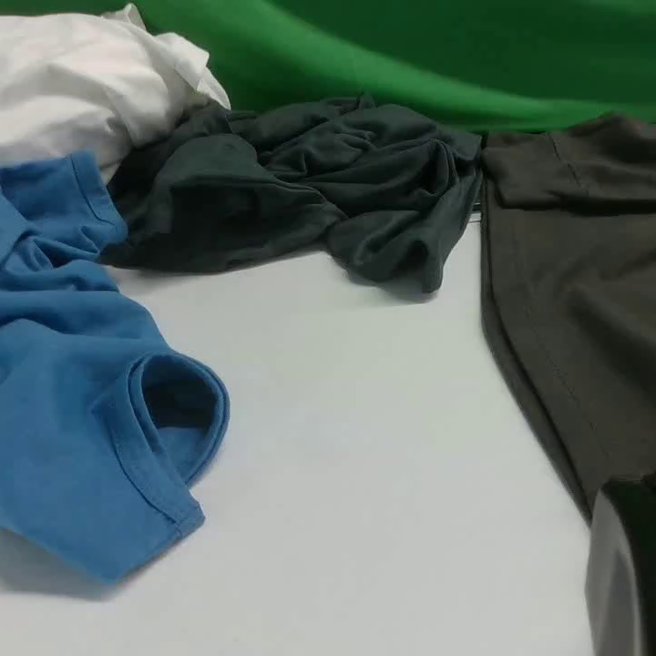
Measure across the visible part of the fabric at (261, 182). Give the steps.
Physical size ~ 23.2 cm
Opposite edges: (118, 171), (473, 200)
Size in the image = sqrt((473 - 118)**2 + (200 - 171)**2) = 356 px
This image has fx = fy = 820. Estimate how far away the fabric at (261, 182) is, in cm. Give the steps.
Depth = focal length * physical size / size in the image = 820 * 23.2 / 356 = 53.4 cm
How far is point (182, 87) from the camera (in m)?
0.53
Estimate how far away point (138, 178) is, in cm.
52.6
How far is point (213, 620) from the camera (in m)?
0.30
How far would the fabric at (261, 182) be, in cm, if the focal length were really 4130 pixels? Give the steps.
Depth = focal length * physical size / size in the image = 4130 * 23.2 / 356 = 269.1 cm
